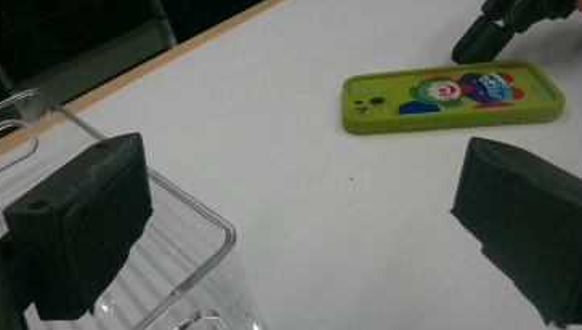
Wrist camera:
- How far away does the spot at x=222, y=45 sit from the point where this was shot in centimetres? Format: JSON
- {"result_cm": 48.2}
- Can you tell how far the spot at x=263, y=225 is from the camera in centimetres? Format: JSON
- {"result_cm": 21.9}
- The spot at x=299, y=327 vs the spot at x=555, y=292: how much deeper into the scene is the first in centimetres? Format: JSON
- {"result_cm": 9.6}
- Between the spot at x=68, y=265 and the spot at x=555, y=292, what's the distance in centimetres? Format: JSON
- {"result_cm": 9.2}
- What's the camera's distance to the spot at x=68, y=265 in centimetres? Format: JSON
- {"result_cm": 6.1}
